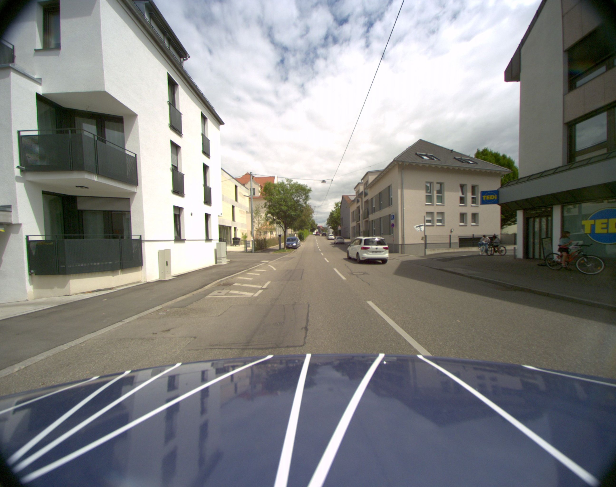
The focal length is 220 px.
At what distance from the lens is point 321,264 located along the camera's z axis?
13.9m

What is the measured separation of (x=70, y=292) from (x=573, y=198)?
1732cm

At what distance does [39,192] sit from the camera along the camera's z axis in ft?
21.5

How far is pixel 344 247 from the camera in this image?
32.1 metres

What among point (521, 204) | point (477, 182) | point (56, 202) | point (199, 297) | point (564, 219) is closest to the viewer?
point (199, 297)

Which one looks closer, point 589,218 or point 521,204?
point 589,218

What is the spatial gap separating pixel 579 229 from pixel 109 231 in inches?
719

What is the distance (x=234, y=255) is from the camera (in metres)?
21.2

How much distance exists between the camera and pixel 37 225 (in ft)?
21.3

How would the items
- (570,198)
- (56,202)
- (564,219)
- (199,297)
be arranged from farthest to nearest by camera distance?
(564,219), (570,198), (56,202), (199,297)

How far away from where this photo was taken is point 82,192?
7179 mm

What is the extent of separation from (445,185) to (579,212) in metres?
13.4

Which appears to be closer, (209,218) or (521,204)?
(521,204)

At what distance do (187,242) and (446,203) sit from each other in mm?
22407

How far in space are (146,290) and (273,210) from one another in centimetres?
1608

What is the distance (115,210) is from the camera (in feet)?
26.0

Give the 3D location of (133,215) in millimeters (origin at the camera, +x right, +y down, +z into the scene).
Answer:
(-6445, -1126, 7946)

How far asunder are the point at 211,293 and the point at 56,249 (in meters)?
4.26

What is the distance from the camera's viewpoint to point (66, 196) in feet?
23.7

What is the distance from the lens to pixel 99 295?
264 inches

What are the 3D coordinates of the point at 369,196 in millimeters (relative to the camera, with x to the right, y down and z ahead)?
(8324, -6816, 29763)

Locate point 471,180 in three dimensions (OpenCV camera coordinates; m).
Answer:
(16.39, -6.61, 21.91)
